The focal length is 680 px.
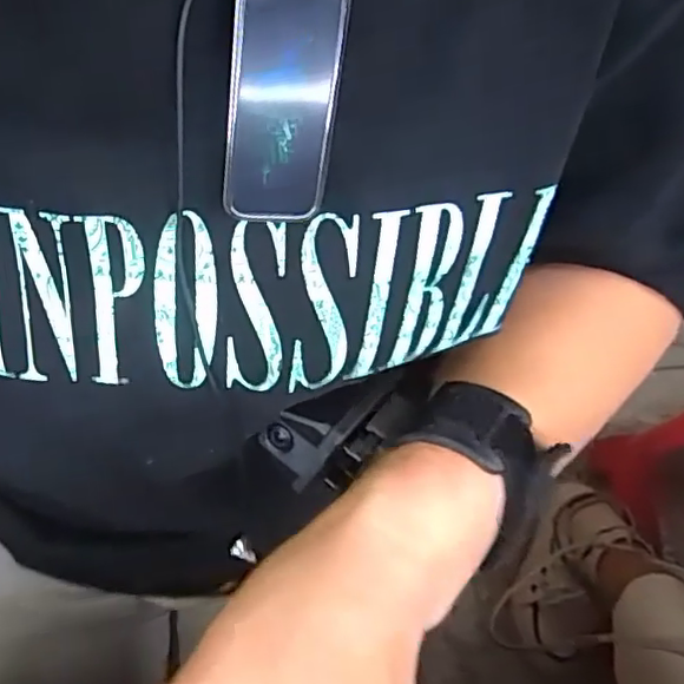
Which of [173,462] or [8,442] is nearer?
[8,442]

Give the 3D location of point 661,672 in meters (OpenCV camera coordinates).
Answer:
(0.291, 0.313, 0.750)

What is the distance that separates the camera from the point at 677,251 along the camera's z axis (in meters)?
0.292

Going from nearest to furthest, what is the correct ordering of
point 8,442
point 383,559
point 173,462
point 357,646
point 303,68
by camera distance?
point 303,68 < point 357,646 < point 383,559 < point 8,442 < point 173,462

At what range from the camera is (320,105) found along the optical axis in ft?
0.557

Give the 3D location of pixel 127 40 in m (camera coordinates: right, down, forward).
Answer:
(-0.052, -0.073, 0.155)

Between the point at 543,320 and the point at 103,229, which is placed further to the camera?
the point at 543,320

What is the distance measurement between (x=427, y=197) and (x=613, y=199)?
0.091 m

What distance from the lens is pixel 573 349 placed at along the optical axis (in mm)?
282

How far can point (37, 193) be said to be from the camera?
0.175 meters

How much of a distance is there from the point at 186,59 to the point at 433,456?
0.144 metres

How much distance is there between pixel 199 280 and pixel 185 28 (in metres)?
0.071

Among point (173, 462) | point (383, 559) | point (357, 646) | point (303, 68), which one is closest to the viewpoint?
point (303, 68)

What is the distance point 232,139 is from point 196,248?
3.6cm

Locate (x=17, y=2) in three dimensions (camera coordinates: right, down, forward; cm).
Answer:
(-7.5, -7.9, 14.3)

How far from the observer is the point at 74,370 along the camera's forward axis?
213 mm

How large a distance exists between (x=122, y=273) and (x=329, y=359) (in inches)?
2.78

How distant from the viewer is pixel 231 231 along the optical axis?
192 mm

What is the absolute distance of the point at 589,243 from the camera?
280 millimetres

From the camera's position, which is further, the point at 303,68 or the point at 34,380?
the point at 34,380

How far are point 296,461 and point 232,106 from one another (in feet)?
0.448

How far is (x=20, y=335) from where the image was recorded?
0.661 feet

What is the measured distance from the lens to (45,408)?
0.221 m
